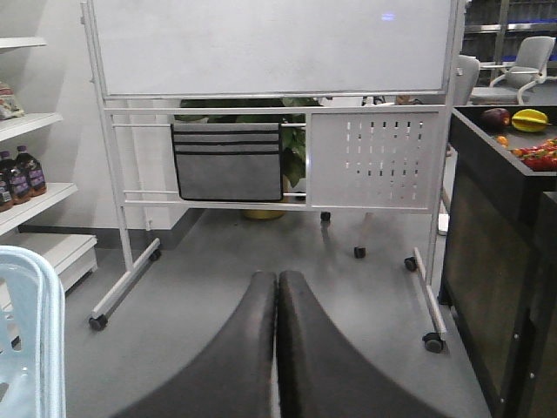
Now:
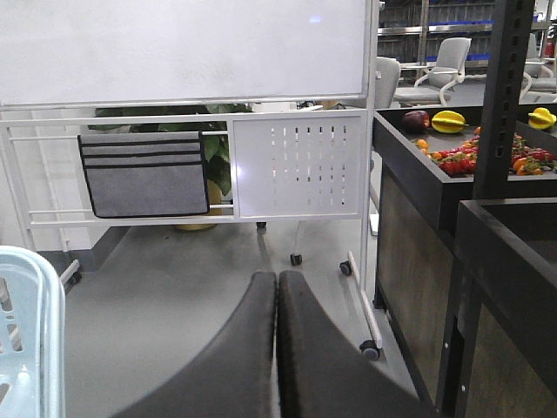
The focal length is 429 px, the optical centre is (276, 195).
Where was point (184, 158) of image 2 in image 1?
[264, 147]
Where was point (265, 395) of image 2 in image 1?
on the gripper
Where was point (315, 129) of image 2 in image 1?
[391, 123]
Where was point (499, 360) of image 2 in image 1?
out of view
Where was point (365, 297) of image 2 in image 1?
[430, 292]
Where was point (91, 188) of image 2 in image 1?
[179, 172]
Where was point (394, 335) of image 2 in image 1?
[458, 330]
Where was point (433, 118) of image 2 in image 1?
[514, 117]
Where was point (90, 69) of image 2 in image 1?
[185, 63]
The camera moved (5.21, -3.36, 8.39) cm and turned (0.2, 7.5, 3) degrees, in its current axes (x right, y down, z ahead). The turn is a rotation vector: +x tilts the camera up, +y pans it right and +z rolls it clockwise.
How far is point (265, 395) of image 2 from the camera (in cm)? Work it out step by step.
Match in image 1: it moves with the camera, so can't triangulate
Estimated depth ≈ 6.3 cm
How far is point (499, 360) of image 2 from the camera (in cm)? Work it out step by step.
Match in image 1: out of view, so can't triangulate
Estimated depth ≈ 72.4 cm
